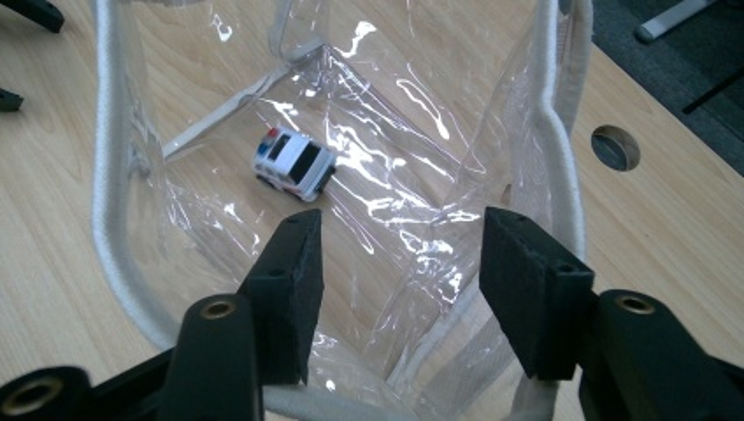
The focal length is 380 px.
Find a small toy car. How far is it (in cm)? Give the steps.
Location: (293, 162)
Endpoints: (259, 149), (328, 178)
Size in pixels = √((328 − 259)² + (178 − 149)²) = 75 px
Physical size ≈ 5.3 cm
Depth = focal length × physical size ÷ size in pixels = 380 × 5.3 ÷ 75 = 26.9 cm
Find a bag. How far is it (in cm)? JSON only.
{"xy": [427, 86], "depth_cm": 34.4}
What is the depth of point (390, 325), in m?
0.27
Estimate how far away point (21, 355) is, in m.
0.24
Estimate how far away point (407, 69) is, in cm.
34.8
